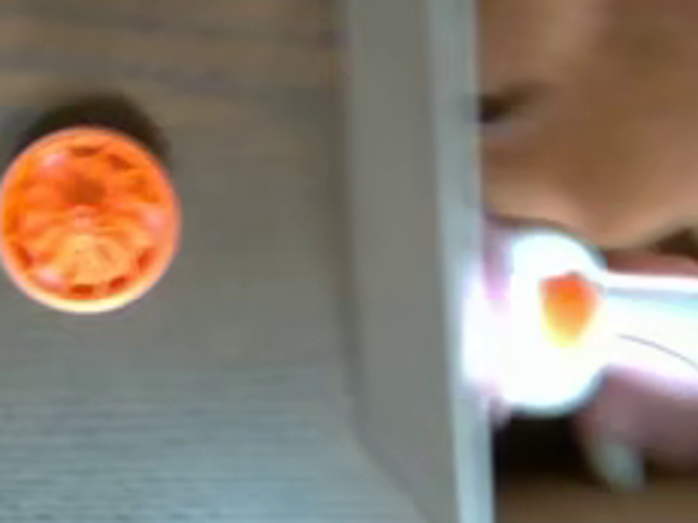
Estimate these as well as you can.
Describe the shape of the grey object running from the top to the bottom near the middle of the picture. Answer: It is a long, straight, narrow strip.
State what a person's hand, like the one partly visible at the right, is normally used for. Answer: Grasping and holding things
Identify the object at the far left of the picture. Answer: It is a round orange object that looks like a plastic cap or cup with a ridged interior.
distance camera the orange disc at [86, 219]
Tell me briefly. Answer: Depth: 0.265 metres.
